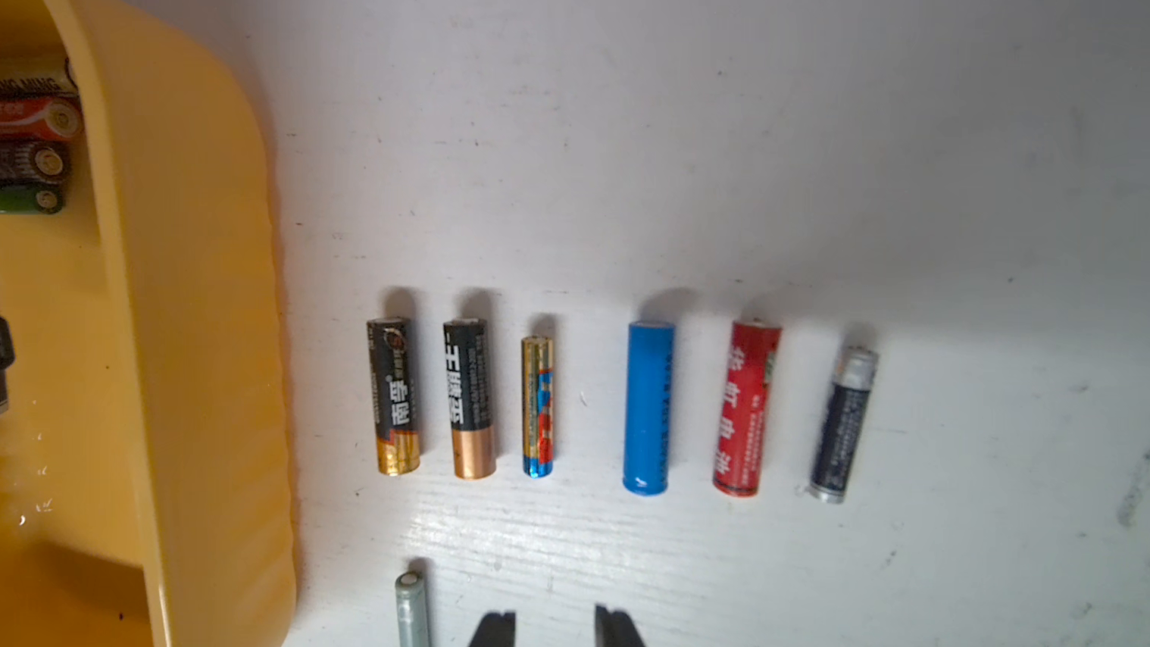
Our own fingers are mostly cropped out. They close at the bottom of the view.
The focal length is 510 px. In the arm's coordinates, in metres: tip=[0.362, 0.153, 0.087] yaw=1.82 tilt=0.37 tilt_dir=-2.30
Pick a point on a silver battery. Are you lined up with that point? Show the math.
Silver battery: at (413, 632)
Where the gripper would land: (595, 475)
Offset right in the picture ≈ -0.064 m
Offset up in the picture ≈ -0.059 m
Picture right, in the arm's axes = (cos(yaw), sin(yaw)) = (cos(1.82), sin(1.82)) = (-0.247, 0.969)
Picture up, in the arm's axes = (-sin(yaw), cos(yaw)) = (-0.969, -0.247)
Move = offset right · picture right + offset up · picture up = -0.064 · (-0.247, 0.969) + (-0.059) · (-0.969, -0.247) = (0.073, -0.047) m
Goal = tip + move = (0.362, 0.153) + (0.073, -0.047) = (0.435, 0.106) m
Length of the move = √(0.073² + (-0.047)²) = 0.087 m
Lined up (within 0.02 m)? 0.087 ≥ 0.02, so no
